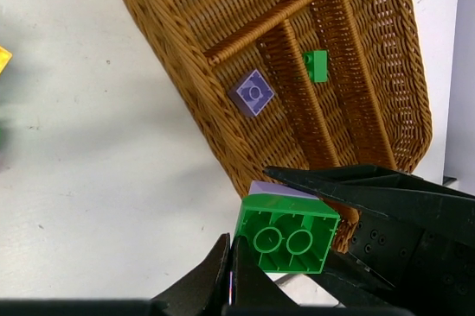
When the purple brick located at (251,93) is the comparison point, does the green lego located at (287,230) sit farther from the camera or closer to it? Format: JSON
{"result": "closer"}

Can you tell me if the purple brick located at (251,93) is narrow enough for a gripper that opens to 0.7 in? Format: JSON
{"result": false}

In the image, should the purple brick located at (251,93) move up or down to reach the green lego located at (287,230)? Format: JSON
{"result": "down"}

